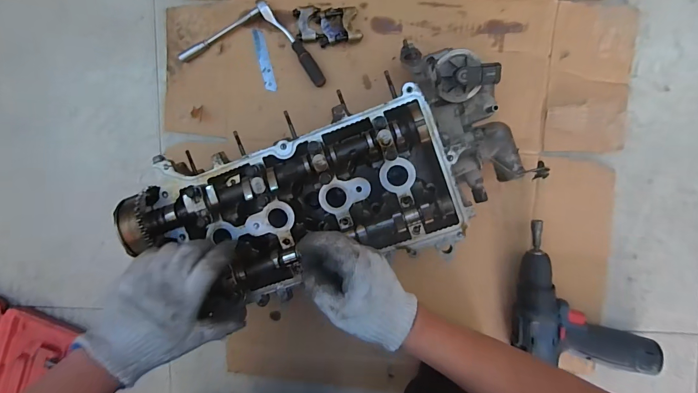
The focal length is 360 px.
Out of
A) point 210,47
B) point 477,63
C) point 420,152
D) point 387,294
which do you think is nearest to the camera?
point 387,294

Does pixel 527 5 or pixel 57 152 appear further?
pixel 57 152

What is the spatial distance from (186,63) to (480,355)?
0.552 m

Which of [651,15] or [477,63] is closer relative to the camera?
[477,63]

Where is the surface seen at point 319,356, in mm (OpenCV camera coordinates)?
(-48, 253, 575)

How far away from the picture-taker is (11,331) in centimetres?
58.3

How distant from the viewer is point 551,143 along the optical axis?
0.523 meters

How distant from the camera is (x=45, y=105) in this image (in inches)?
22.01

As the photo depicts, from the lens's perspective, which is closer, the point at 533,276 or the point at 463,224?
the point at 463,224

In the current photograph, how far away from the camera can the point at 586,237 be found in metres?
0.528

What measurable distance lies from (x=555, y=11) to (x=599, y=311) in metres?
0.423

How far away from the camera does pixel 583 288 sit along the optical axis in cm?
53.7

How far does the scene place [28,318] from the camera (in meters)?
0.594

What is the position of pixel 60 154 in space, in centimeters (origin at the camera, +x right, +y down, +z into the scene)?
(-48.3, -7.1, 57.3)

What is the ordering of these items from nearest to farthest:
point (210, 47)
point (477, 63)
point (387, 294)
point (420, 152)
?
1. point (387, 294)
2. point (477, 63)
3. point (420, 152)
4. point (210, 47)

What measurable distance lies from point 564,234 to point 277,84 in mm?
472

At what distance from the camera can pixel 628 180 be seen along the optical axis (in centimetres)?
52.5

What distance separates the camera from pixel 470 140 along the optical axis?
45.5 centimetres

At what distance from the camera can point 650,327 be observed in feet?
1.794

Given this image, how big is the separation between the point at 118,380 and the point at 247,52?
1.467ft

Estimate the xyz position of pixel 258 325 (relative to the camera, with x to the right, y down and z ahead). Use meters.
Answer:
(-0.147, 0.207, 0.578)

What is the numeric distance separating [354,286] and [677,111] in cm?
50.6

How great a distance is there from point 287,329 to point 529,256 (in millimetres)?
372
